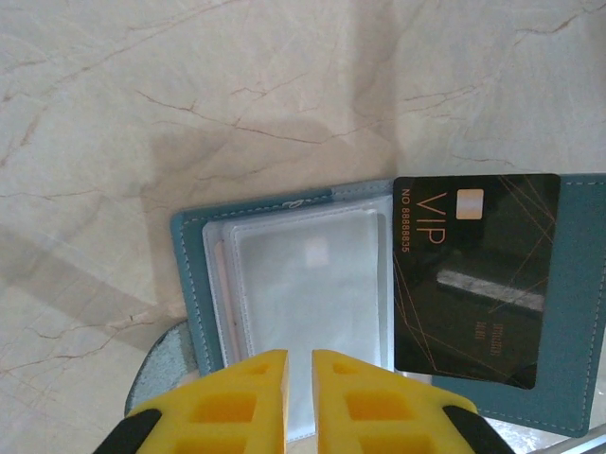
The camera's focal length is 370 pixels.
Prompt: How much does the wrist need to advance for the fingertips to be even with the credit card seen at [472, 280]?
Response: 4.8 centimetres

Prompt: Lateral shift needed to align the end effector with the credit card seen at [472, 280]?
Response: right: 6.5 centimetres

